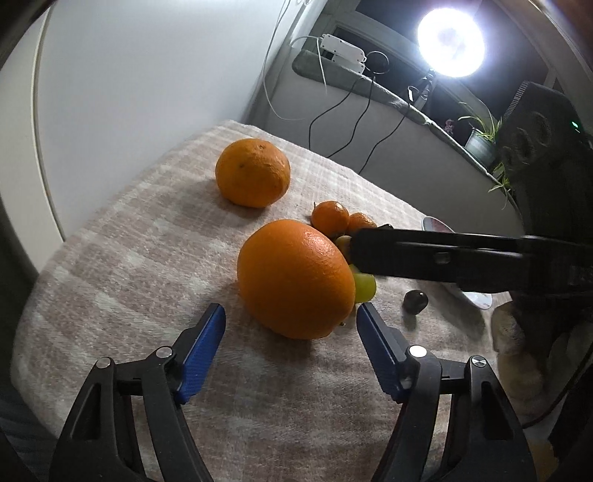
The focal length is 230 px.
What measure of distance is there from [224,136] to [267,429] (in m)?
0.349

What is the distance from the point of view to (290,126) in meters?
0.604

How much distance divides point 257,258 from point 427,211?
795 mm

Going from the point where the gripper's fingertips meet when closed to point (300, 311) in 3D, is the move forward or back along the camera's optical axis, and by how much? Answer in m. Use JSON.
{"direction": "back", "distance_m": 0.018}

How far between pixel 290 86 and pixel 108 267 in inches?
24.86

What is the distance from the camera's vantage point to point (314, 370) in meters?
0.131

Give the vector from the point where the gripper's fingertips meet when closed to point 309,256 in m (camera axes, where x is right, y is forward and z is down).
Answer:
(0.009, -0.016, -0.030)

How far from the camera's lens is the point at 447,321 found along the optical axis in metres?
0.217

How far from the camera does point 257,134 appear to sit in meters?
0.347

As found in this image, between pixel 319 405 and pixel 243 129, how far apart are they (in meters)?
0.383

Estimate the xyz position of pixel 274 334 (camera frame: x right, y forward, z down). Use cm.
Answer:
(-1.1, 13.8, 5.7)

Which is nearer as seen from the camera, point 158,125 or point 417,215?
point 158,125

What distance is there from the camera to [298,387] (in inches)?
4.66

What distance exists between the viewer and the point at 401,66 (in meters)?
0.943

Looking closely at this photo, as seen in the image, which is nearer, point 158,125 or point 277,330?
point 277,330

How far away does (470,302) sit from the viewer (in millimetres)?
218

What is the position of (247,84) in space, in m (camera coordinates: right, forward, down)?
(-0.100, 0.411, -0.363)

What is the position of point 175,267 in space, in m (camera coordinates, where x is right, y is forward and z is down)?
(-0.081, 0.142, 0.014)

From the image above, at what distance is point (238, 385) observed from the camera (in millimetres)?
107

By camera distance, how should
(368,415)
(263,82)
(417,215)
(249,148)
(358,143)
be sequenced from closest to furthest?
1. (368,415)
2. (249,148)
3. (417,215)
4. (263,82)
5. (358,143)

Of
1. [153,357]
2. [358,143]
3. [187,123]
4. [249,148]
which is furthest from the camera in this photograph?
[358,143]

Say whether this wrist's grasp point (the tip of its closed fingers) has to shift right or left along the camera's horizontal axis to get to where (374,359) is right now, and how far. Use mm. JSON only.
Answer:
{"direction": "right", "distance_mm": 36}

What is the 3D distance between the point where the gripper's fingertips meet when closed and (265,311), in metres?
0.019

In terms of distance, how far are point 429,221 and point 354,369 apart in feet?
0.922

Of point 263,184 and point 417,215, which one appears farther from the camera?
point 417,215

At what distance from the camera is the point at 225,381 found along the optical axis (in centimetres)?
10.6

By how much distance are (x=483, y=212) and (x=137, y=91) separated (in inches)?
41.30
